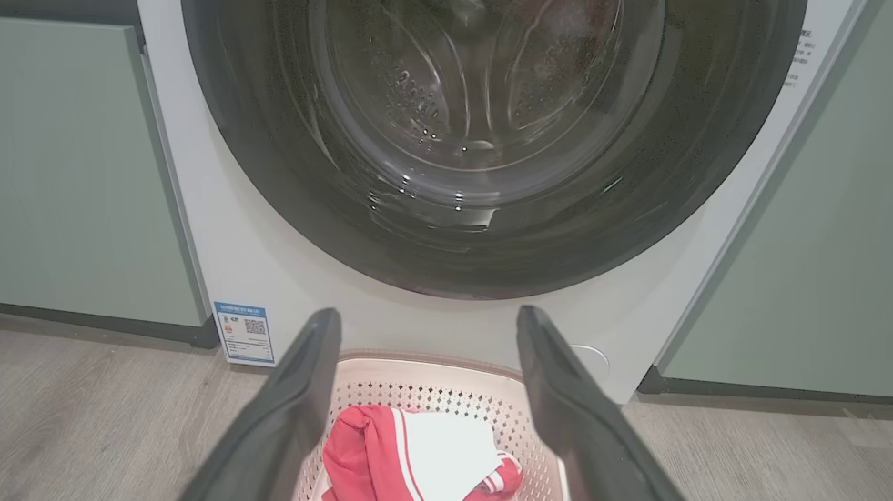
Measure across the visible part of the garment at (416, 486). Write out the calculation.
Actual size ≈ 22.0 cm
Edge pixels: (328, 476), (509, 498)
Apparent size = √((509 - 328)² + (498 - 476)²) = 182 px
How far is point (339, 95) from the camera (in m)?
0.446
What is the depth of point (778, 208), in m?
0.492
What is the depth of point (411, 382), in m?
0.575
